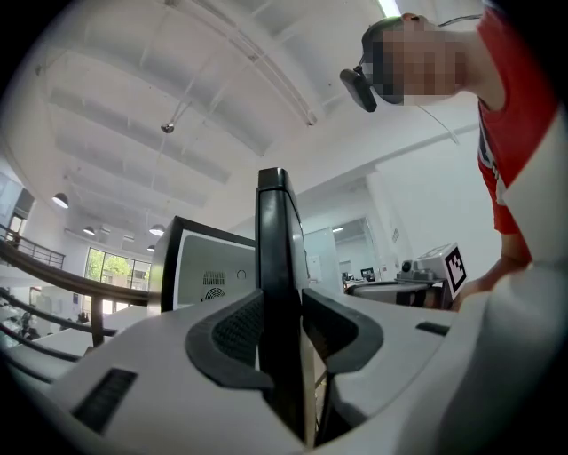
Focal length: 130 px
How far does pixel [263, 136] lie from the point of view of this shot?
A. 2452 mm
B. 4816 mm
A. 2452 mm
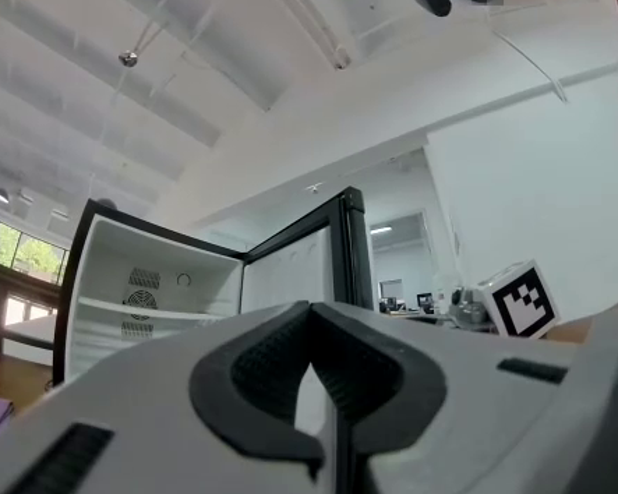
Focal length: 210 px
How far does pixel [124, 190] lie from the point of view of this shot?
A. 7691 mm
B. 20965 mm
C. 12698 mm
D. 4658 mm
D. 4658 mm
